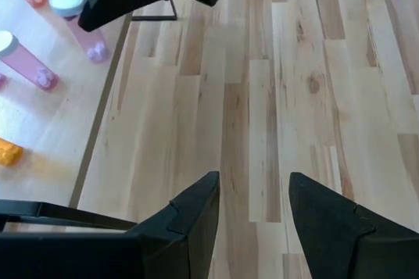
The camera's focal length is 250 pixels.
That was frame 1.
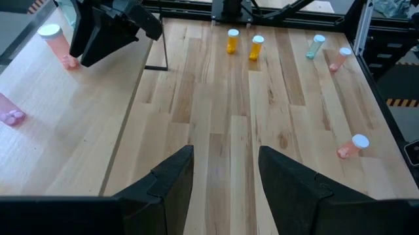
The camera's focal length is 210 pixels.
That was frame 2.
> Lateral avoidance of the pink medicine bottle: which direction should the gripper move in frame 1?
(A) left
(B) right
B
